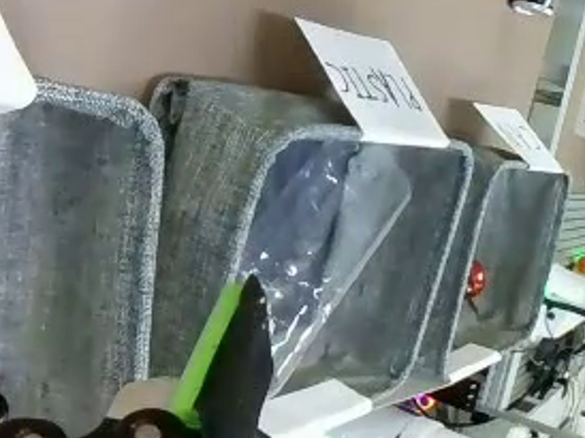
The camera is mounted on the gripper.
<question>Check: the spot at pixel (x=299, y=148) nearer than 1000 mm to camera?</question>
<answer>yes</answer>
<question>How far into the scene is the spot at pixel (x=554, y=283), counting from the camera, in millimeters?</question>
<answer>1980</answer>
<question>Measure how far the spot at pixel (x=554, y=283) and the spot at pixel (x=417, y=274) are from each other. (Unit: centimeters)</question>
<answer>144.9</answer>
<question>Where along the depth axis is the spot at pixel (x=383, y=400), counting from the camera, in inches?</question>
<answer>25.0</answer>
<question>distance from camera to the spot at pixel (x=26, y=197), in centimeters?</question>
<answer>38.8</answer>
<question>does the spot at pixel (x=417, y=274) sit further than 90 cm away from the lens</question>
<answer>no</answer>
